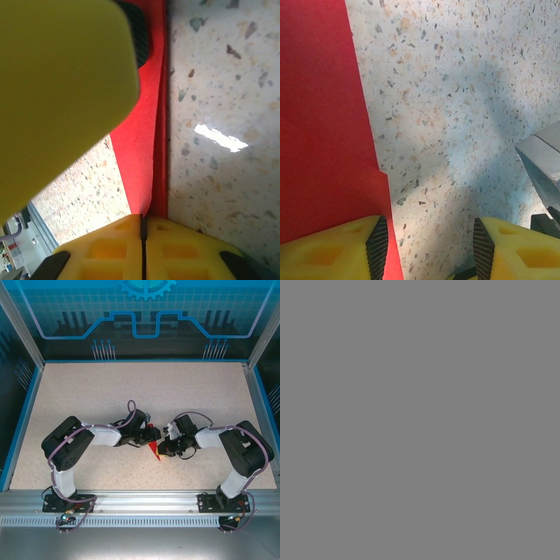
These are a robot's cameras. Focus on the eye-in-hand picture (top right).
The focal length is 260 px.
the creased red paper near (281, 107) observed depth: 6.6 cm
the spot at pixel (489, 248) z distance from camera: 7.4 cm
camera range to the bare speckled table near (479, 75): 12.5 cm
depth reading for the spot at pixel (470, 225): 14.2 cm
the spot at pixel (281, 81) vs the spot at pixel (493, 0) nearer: the spot at pixel (281, 81)
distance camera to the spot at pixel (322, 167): 7.5 cm
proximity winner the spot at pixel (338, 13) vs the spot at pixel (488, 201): the spot at pixel (338, 13)
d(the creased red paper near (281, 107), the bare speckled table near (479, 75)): 9.0 cm
